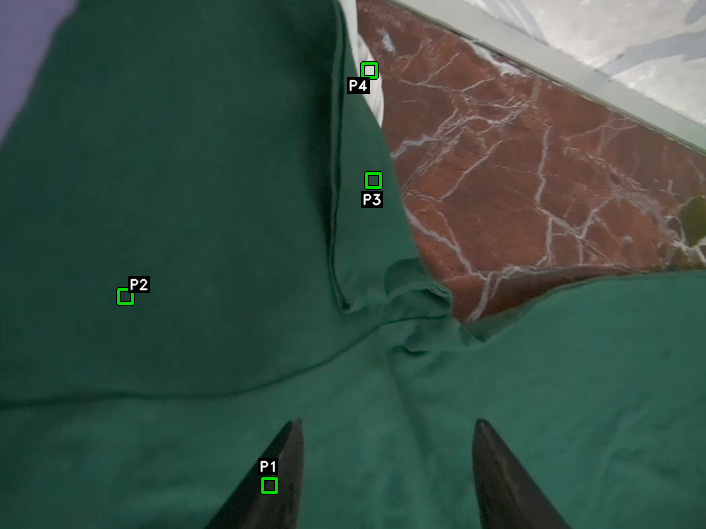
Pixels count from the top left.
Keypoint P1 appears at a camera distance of 7.4 centimeters.
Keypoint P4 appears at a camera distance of 16.1 centimeters.
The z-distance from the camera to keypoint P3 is 14.7 centimeters.
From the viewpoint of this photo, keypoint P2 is 11.4 centimeters away.
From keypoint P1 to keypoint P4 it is 16.2 centimeters.
